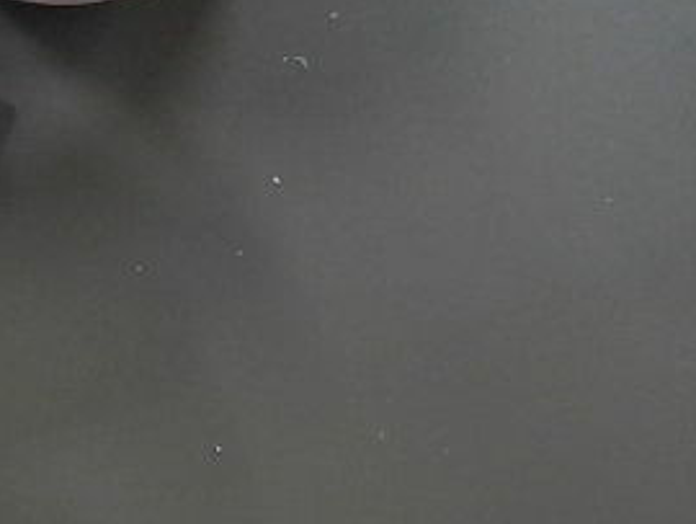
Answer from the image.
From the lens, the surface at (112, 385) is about 0.438 m away.
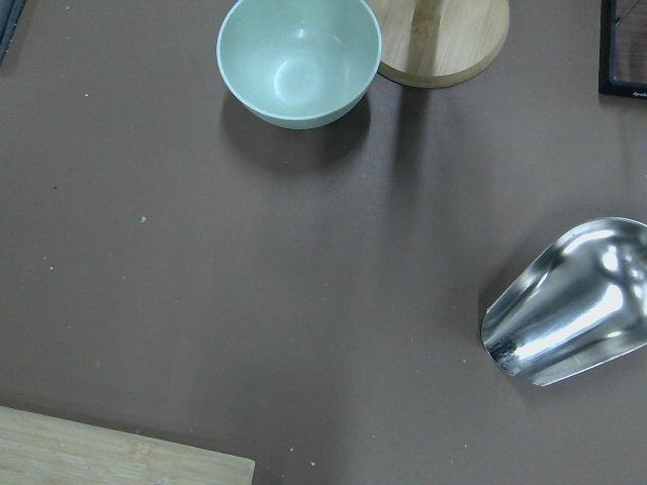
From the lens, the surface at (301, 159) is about 0.416 m away.
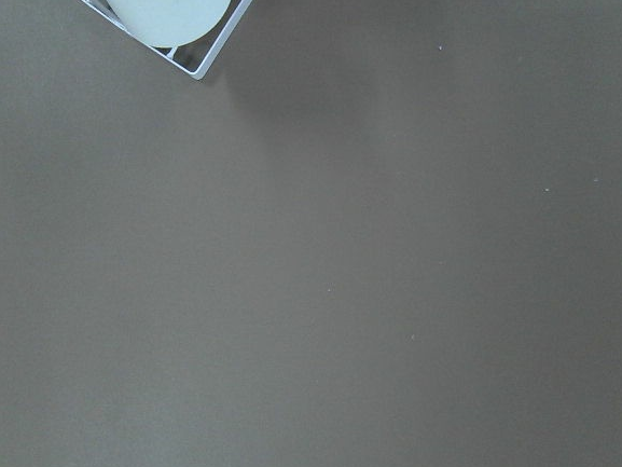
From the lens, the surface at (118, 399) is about 0.406 m away.
